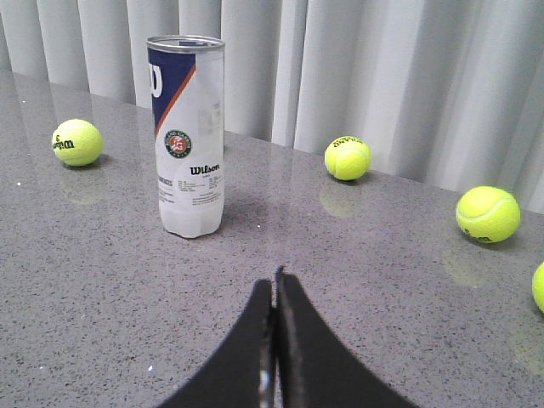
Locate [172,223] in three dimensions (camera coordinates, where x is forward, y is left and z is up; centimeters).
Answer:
(46.5, 10.8, -3.3)

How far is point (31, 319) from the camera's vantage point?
351 mm

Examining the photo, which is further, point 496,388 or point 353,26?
point 353,26

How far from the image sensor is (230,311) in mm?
376

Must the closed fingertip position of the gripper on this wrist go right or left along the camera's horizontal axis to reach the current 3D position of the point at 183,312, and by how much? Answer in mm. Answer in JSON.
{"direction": "left", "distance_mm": 79}

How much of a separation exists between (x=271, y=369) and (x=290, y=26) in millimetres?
667

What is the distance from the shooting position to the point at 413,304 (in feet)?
1.317

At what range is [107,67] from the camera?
0.944 metres

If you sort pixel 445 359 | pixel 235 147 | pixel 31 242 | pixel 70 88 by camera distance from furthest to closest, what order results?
pixel 70 88
pixel 235 147
pixel 31 242
pixel 445 359

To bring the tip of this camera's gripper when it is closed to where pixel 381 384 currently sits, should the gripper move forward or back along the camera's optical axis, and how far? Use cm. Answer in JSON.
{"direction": "back", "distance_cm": 5.0}

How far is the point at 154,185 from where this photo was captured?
0.575m

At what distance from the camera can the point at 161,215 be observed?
1.565 feet

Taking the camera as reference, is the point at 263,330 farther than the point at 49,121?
No

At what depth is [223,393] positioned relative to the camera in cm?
6.4

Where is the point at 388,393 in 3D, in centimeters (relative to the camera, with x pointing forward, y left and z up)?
(6.4, -1.8, -3.0)

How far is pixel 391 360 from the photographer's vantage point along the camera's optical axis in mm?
340

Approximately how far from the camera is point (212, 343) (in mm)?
342

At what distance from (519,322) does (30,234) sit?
1.642 feet

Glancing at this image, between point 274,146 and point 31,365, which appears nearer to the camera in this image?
point 31,365

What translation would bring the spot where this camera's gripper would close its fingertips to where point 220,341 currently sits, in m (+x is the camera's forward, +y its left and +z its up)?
(0.228, 0.043, -0.089)

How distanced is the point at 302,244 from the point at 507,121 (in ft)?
1.132

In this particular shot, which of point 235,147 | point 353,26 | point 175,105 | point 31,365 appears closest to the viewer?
point 31,365

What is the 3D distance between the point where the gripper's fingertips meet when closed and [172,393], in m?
0.226

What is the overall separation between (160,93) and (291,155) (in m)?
0.352

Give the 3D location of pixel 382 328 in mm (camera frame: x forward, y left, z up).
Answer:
(371, -100, -118)

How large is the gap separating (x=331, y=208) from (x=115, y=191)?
287 millimetres

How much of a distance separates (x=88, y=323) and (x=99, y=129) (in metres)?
0.476
